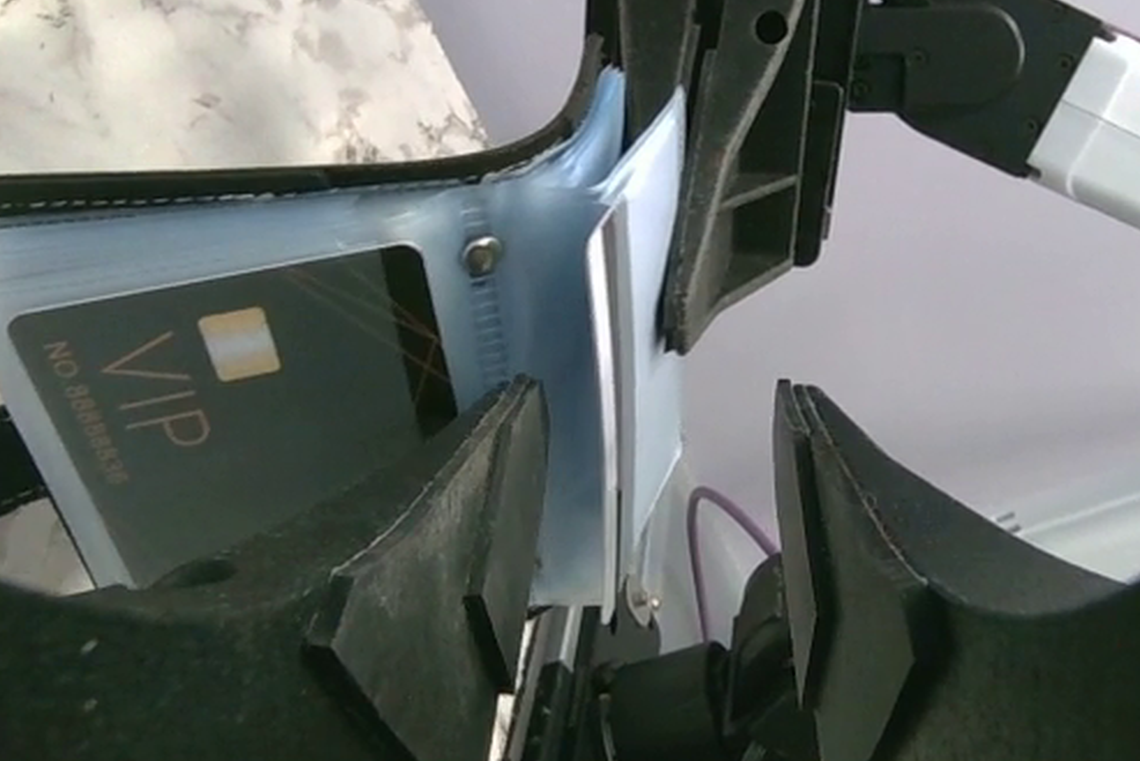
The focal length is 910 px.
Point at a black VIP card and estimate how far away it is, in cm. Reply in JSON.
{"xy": [225, 403], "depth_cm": 13.3}
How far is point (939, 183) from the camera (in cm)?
62.0
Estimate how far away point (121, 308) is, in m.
0.120
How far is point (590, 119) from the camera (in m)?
0.153
